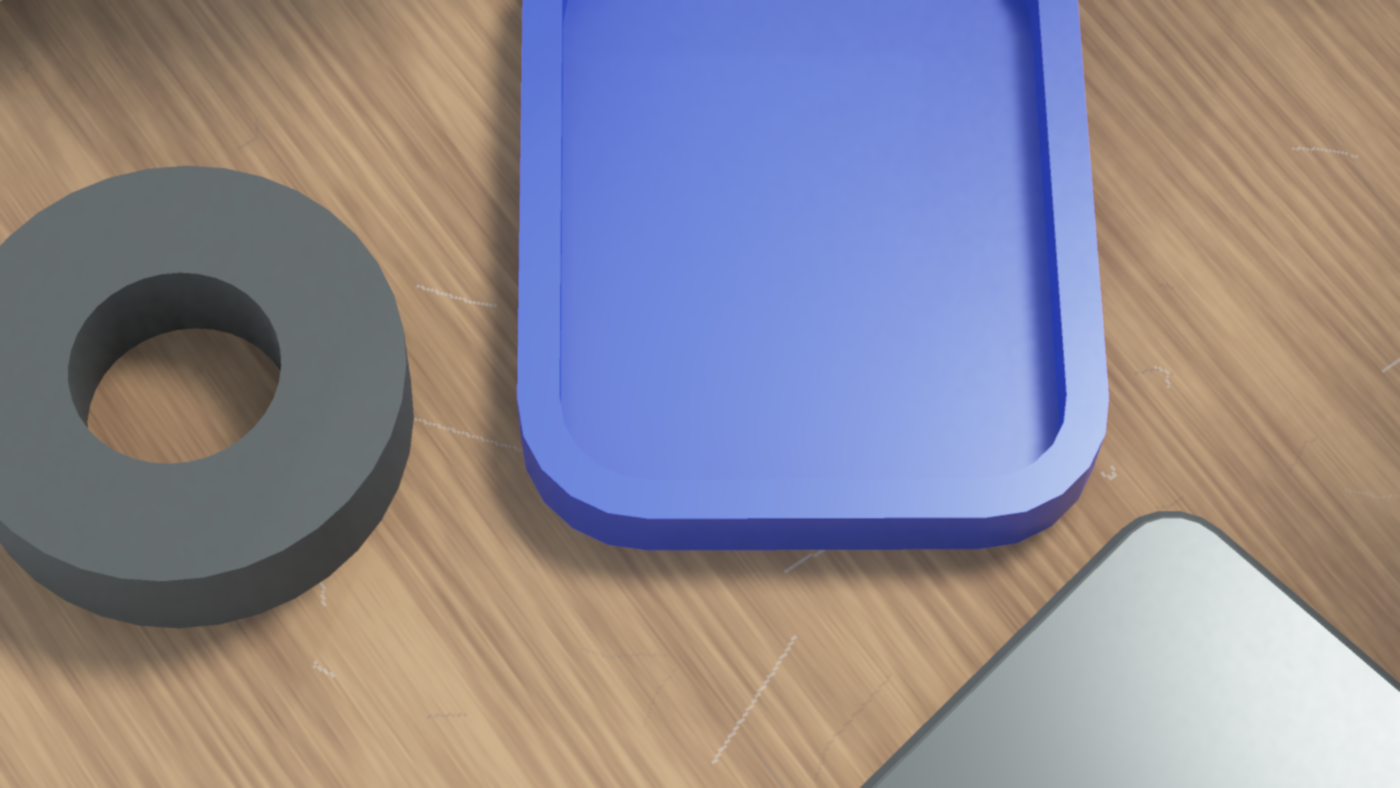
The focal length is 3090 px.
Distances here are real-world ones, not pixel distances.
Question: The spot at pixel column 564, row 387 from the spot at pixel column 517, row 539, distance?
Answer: Somewhere around 26 mm.

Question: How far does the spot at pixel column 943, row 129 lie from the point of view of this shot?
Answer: Maybe 504 mm.

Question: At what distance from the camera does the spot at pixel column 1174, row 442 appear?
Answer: Roughly 484 mm from the viewpoint.

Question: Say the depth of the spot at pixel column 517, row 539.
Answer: The camera is 474 mm from the spot at pixel column 517, row 539.

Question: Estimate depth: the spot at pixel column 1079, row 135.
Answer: About 493 mm from the camera.

